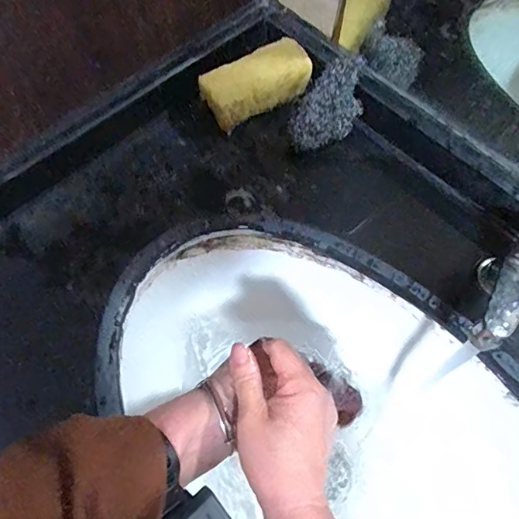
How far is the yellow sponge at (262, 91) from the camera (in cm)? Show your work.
Endpoints: (208, 108), (309, 56)
True size ~ 12.5 cm
Apparent size = sqrt((309 - 208)**2 + (108 - 56)**2) = 114 px
Focal length ~ 460 px
Depth = focal length * true size / apparent size = 460 * 12.5 / 114 = 50.4 cm
